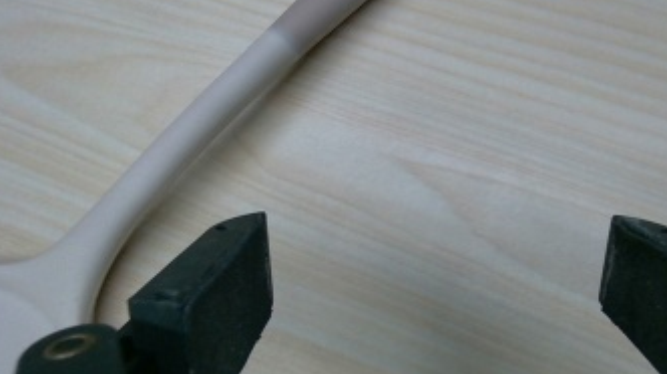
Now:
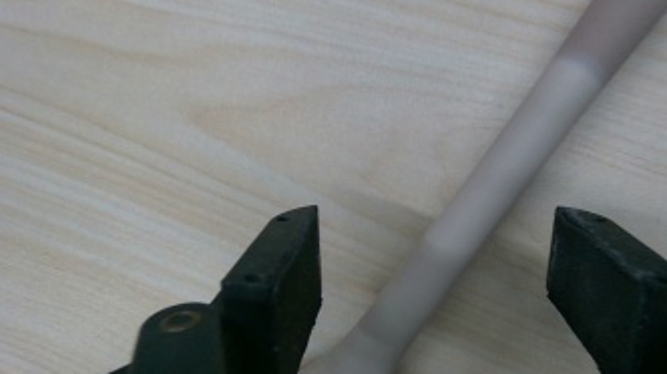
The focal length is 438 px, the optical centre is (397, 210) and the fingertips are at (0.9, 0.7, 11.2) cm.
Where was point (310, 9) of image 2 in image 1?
[114, 1]
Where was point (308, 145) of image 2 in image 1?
[96, 96]
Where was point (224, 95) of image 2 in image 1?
[34, 58]
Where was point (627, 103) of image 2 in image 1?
[336, 72]
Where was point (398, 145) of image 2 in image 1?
[167, 97]
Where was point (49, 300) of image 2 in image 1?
out of view
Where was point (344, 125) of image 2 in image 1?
[128, 83]
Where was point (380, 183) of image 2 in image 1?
[149, 124]
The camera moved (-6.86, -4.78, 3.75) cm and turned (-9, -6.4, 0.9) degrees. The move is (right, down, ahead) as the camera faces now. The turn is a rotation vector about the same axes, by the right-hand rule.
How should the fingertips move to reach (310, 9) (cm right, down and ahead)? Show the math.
Match in image 1: (114, 1)
Lens distortion: small
Corrected for the turn = (114, 1) rotated by (9, 6.4, -0.9) degrees = (154, -69)
Disparity in x = 154 - 310 = -156 px
Pixels from centre = 154 - 397 = -243 px
Depth = (focal length · move right - pixels from centre · move ahead) / disparity = (438 · (-6.86) - (-243) · 3.75) / (-156) = (-3004.68 - (-911.25)) / (-156) = -2093.43 / (-156) = 13.4 cm
Right of the camera = (x - centre x) · depth / focal length = (310 - 397) · 13.4 / 438 = -2.7 cm
Down from the camera = (y - centre y) · depth / focal length = (9 - 210) · 13.4 / 438 = -6.1 cm
Offset = (right, down, depth) - fingertips = (-2.7, -6.1, 13.4) - (0.9, 0.7, 11.2) = (-3.6, -6.8, 2.2) cm
Would closing now pinch that exact spot? no
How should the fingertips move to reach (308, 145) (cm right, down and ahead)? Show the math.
Match in image 1: (96, 96)
Lens distortion: small
Corrected for the turn = (96, 96) rotated by (9, 6.4, -0.9) degrees = (148, 34)
Disparity in x = 148 - 308 = -160 px
Pixels from centre = 148 - 397 = -249 px
Depth = (focal length · move right - pixels from centre · move ahead) / disparity = (438 · (-6.86) - (-249) · 3.75) / (-160) = (-3004.68 - (-933.75)) / (-160) = -2070.93 / (-160) = 12.9 cm
Right of the camera = (x - centre x) · depth / focal length = (308 - 397) · 12.9 / 438 = -2.6 cm
Down from the camera = (y - centre y) · depth / focal length = (145 - 210) · 12.9 / 438 = -1.9 cm
Offset = (right, down, depth) - fingertips = (-2.6, -1.9, 12.9) - (0.9, 0.7, 11.2) = (-3.5, -2.6, 1.7) cm
Would closing now pinch that exact spot? no
